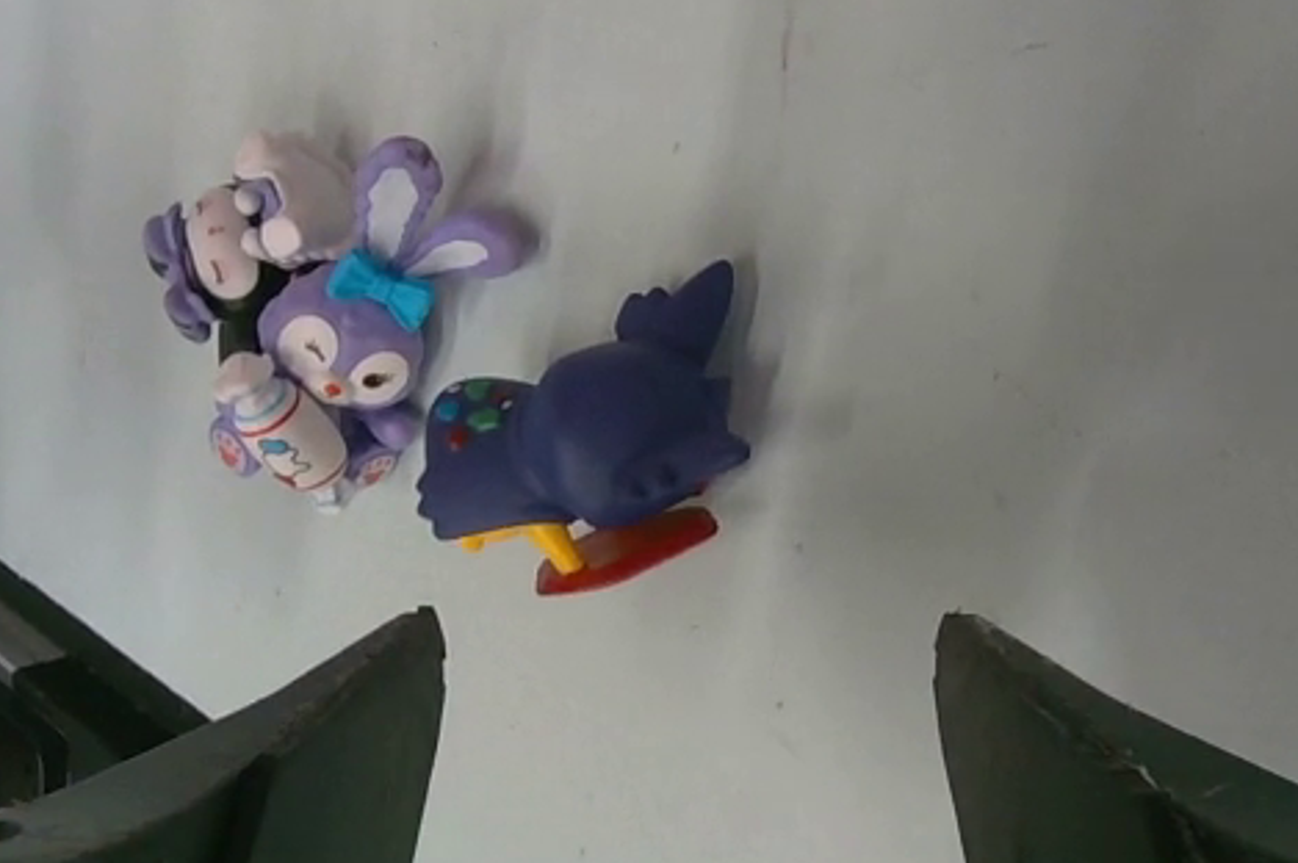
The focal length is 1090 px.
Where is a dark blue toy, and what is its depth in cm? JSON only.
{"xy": [618, 435], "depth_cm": 19.0}
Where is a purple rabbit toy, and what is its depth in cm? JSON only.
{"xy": [341, 330], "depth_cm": 23.5}
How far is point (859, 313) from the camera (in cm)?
19.4
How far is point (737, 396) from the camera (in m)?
0.21
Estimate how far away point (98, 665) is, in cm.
40.0
